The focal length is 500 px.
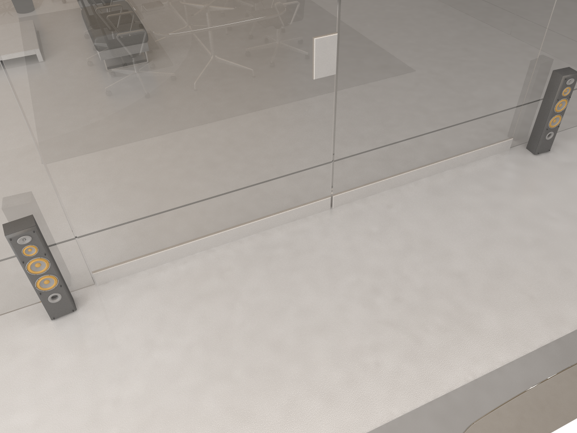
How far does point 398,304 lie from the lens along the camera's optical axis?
3.07 meters

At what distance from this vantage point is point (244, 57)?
2.72m

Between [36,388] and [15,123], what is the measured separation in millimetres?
1402

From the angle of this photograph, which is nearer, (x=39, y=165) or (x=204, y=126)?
(x=39, y=165)

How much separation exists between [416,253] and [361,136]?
879 millimetres

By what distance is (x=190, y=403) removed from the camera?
103 inches

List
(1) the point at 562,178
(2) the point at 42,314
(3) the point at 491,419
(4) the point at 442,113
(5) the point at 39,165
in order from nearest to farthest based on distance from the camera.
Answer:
(3) the point at 491,419, (5) the point at 39,165, (2) the point at 42,314, (4) the point at 442,113, (1) the point at 562,178

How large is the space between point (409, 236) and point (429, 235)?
0.14m

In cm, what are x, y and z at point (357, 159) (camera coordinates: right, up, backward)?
(49, 40, -356)

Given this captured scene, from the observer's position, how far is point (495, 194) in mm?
3819

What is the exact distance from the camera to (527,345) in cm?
283

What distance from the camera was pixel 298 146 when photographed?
3.25 metres

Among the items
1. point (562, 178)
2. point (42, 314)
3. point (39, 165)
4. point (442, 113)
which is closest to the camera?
point (39, 165)

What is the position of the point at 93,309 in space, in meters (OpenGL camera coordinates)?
(-1.20, -0.57, -3.10)

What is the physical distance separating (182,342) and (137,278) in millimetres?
621

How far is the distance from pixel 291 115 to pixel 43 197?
1485 mm

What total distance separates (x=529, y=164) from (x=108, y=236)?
327 centimetres

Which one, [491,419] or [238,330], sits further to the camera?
[238,330]

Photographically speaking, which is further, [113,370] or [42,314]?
[42,314]

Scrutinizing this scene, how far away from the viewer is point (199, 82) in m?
2.70

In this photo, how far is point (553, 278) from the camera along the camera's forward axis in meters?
3.19

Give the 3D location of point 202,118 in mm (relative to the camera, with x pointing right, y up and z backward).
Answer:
(-483, 550, -2837)

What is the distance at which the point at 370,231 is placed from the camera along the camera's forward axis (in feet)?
11.7
